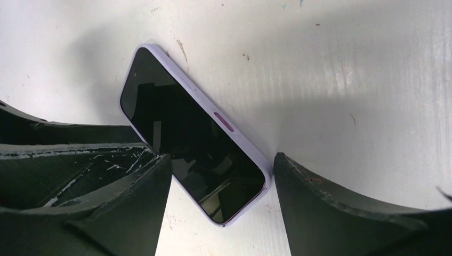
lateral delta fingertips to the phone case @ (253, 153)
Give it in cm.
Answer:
Right: 2.0 cm
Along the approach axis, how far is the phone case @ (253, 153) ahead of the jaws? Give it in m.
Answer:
0.008 m
